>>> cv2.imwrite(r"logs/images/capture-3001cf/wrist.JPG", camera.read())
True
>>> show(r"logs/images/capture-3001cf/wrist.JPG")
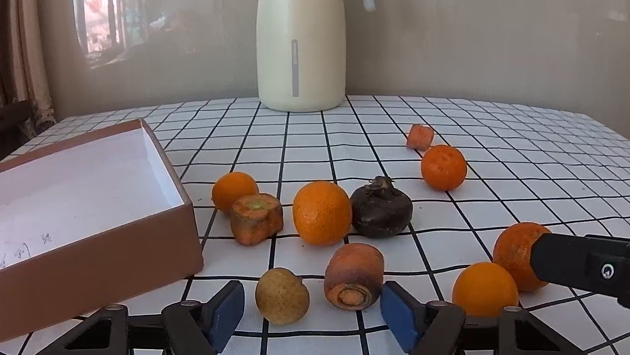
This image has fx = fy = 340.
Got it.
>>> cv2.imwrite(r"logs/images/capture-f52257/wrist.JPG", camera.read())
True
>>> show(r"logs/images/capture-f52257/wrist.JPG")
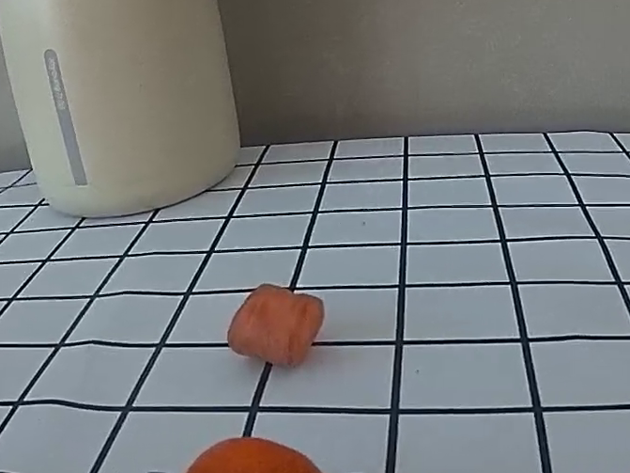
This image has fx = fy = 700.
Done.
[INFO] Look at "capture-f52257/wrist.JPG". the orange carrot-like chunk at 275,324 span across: 29 mm
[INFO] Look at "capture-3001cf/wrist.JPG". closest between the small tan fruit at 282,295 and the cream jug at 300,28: The small tan fruit
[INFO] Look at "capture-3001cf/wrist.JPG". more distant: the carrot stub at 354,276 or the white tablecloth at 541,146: The white tablecloth
